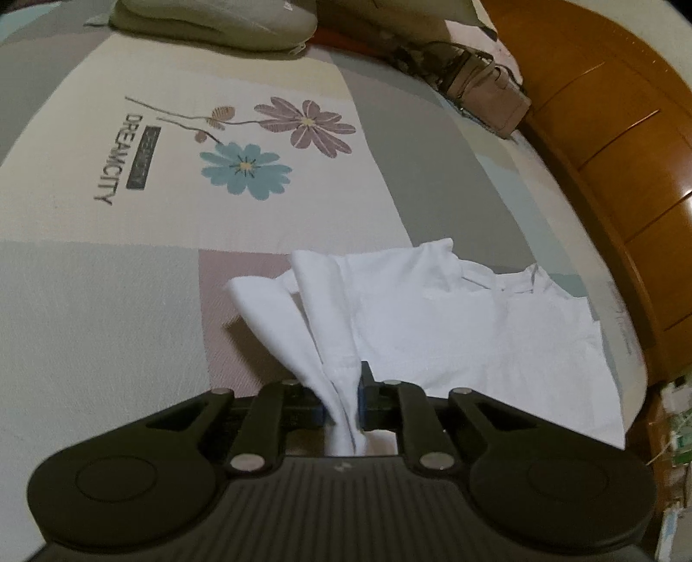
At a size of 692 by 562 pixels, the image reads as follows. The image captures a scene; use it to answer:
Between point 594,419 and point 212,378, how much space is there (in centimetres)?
39.7

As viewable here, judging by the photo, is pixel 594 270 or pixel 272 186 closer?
pixel 272 186

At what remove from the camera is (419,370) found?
18.5 centimetres

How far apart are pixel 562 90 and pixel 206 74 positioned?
3.435 ft

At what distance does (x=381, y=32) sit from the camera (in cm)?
53.0

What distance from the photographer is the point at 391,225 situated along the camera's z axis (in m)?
0.266

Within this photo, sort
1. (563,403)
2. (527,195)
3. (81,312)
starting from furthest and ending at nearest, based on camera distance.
(527,195) → (563,403) → (81,312)

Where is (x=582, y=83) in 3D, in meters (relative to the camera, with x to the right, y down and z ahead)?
(0.756, -0.659, 0.644)

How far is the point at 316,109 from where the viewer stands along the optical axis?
312 mm

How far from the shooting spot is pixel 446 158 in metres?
0.395

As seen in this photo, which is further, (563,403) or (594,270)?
(594,270)

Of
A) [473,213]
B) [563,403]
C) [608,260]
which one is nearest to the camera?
[563,403]

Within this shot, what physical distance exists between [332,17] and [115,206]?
603 mm

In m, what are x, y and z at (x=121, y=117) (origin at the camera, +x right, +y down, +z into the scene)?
(-0.181, -0.142, 0.189)

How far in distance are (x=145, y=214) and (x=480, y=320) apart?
254 millimetres

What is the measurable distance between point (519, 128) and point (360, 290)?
1.001 m

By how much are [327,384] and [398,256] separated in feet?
0.476

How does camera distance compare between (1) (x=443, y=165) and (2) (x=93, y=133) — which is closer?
(2) (x=93, y=133)

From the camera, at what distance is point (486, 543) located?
0.114 ft

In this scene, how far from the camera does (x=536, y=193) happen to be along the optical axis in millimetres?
548

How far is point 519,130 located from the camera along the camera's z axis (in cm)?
84.1

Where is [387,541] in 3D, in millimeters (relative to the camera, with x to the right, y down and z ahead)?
(7, 39, 39)

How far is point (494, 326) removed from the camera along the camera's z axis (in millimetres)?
251
